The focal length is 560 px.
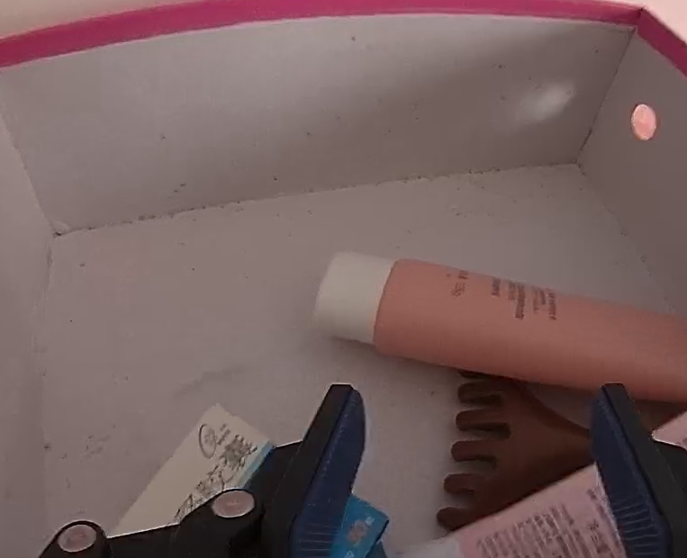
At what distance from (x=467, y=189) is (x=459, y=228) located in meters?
0.027

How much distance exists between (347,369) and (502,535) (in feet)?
0.313

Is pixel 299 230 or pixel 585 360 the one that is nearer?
pixel 585 360

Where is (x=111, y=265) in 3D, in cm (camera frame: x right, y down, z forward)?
(-10.8, -0.5, 24.0)

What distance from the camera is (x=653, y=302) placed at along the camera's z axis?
0.769 ft

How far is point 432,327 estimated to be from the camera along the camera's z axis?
0.620ft

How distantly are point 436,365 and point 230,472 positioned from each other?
0.101 meters

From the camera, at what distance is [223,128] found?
227mm

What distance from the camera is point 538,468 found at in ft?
0.574

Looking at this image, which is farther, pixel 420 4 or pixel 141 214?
pixel 141 214

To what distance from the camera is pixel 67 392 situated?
0.663ft

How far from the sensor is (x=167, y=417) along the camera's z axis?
199 mm

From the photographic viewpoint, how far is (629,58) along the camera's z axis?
0.747 ft

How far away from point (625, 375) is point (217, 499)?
148mm

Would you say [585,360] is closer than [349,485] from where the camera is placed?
No

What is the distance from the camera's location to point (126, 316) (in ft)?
0.737

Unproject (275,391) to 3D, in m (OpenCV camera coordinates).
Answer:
(-0.027, 0.042, 0.208)

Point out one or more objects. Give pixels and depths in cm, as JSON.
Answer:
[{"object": "brown hair clip", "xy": [503, 451], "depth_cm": 18.1}, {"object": "pink-rimmed box", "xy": [260, 9], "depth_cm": 18.7}, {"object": "peach tube", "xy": [530, 325], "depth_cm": 18.2}]
